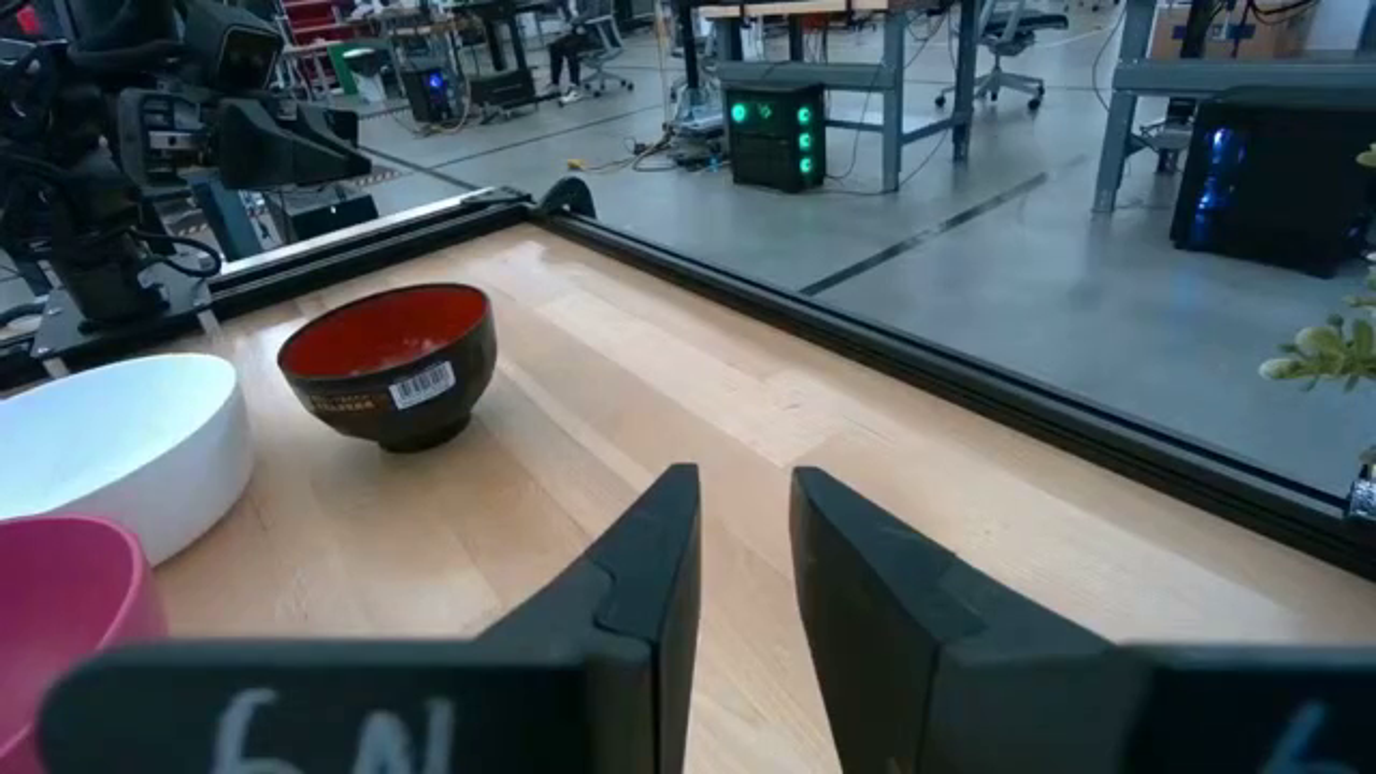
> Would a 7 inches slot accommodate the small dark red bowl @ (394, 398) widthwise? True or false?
True
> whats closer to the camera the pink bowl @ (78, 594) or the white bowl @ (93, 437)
The pink bowl is closest.
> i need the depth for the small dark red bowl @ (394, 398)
About 13.7 inches.
